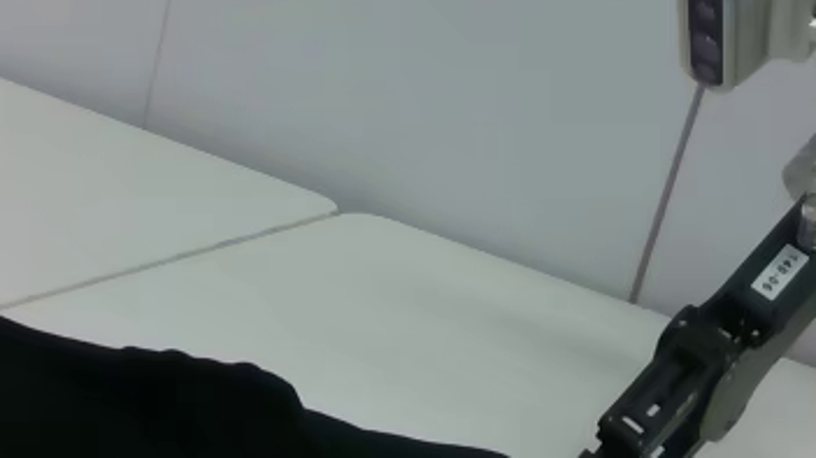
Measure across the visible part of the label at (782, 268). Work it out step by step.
Physical span ≈ 2.3 cm
Opposite edges: (760, 295), (798, 251)
Span in the image = √((798 − 760)² + (295 − 251)²) = 58 px
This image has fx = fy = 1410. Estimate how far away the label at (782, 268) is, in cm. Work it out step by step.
Distance from the camera = focal length × physical span ÷ span in the image = 1410 × 2.3 ÷ 58 = 55.9 cm
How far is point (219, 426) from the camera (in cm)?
52.8
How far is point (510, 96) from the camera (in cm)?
90.4
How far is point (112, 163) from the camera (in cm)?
89.7
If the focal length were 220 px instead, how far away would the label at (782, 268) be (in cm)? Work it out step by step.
Distance from the camera = focal length × physical span ÷ span in the image = 220 × 2.3 ÷ 58 = 8.7 cm
